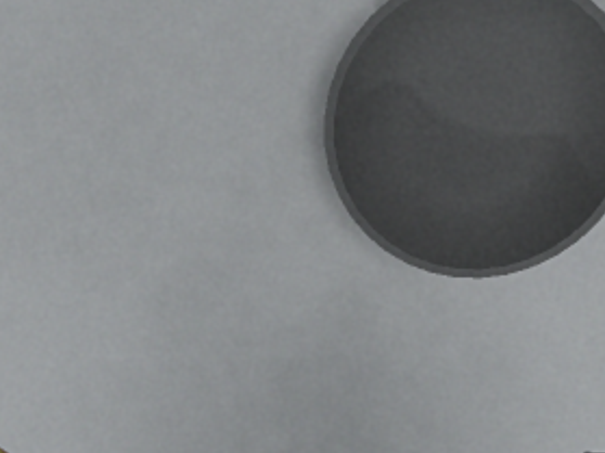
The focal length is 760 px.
Q1. Estimate depth: the spot at x=3, y=183. (in inches)
A1. 11.1 inches

Q2. Distance of the spot at x=152, y=304 from the lens in inches?
A2. 11.4 inches

Q3. What is the depth value of the bowl located at x=482, y=120 in inches?
A3. 9.8 inches

Q4. I want to know how far the spot at x=31, y=363 is from the camera. (in inches)
A4. 12.0 inches

Q5. how far is it the spot at x=319, y=167 to the bowl located at x=482, y=120
(in inches)
A5. 2.2 inches

Q6. How far into the scene is the spot at x=319, y=167, counting from the camera in inches?
A6. 10.4 inches

Q7. Estimate the distance between the camera and the spot at x=467, y=105. (in inches)
A7. 9.8 inches

